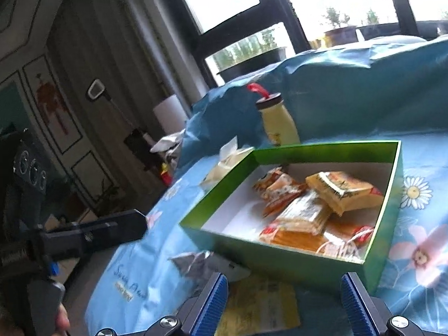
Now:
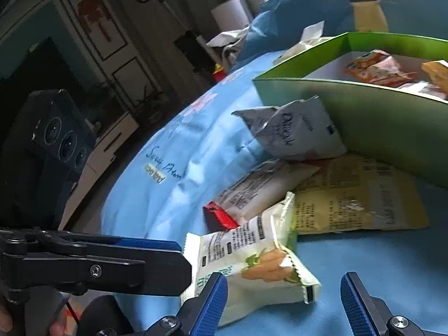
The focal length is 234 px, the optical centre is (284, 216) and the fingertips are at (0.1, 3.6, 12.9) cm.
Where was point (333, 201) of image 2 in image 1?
[237, 317]
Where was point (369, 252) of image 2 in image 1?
out of view
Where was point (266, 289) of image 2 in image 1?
out of view
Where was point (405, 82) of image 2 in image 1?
[295, 197]
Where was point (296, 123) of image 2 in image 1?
[206, 269]
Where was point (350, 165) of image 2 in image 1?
[250, 288]
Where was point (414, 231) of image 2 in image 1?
[290, 330]
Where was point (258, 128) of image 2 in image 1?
[186, 269]
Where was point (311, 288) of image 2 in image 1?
out of view
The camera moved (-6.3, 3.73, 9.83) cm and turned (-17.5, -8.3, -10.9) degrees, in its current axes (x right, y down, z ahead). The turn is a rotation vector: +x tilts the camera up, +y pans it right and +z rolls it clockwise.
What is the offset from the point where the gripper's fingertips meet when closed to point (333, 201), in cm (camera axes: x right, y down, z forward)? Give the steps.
Same point in image 1: (237, 317)
Lens distortion: too large to triangulate
Estimated depth ~ 16.8 cm
Right of the camera = (x - centre x) * depth / focal length = (333 - 284) * 16.8 / 234 = 3.5 cm
Down from the camera = (y - centre y) * depth / focal length = (201 - 216) * 16.8 / 234 = -1.1 cm
Offset = (right, down, depth) - fingertips = (3.5, -1.1, 16.8) - (0.1, 3.6, 12.9) = (3.4, -4.7, 3.9) cm
Between the fingers? no
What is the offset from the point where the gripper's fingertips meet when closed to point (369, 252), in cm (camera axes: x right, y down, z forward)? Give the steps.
Same point in image 1: out of view, so can't triangulate
Estimated depth ~ 14.3 cm
Right of the camera ~ 5.5 cm
Down from the camera ~ 2.3 cm
Offset = (right, down, depth) - fingertips = (5.5, 2.3, 14.3) - (0.1, 3.6, 12.9) = (5.4, -1.3, 1.4) cm
Between the fingers? no
